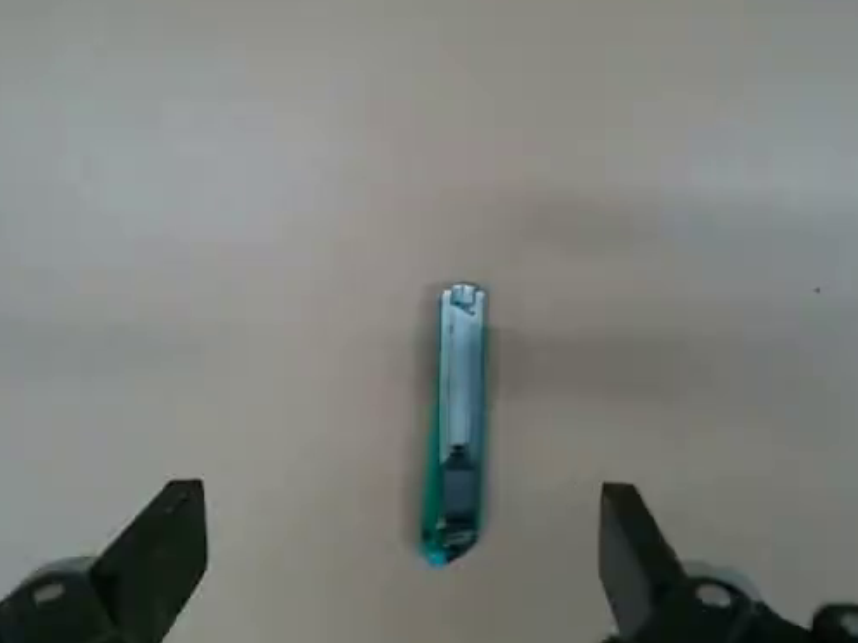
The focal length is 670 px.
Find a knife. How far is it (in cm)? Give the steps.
Pixel: (457, 426)
Edge pixels: (449, 560), (464, 283)
Apparent size = sqrt((464 - 449)**2 + (560 - 283)**2) = 277 px
Physical size ~ 16.6 cm
Depth = focal length * physical size / apparent size = 670 * 16.6 / 277 = 40.2 cm
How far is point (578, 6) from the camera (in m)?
0.37
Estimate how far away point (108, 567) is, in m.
0.11
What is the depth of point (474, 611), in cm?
41.1
